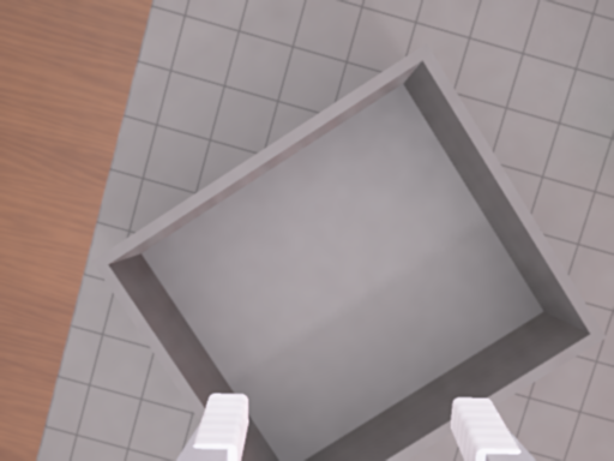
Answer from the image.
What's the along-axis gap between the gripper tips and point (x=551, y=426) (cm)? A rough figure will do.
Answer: 20
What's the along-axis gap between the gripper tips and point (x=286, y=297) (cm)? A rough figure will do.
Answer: 21
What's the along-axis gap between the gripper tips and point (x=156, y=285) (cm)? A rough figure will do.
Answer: 20
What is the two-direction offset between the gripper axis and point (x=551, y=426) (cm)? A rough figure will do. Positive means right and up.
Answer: (+16, -15)
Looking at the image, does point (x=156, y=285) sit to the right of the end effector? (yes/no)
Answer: No.
